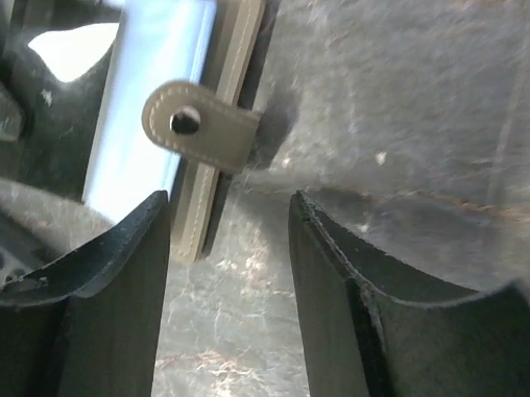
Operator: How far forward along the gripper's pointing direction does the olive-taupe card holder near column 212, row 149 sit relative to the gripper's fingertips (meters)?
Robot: 0.009 m
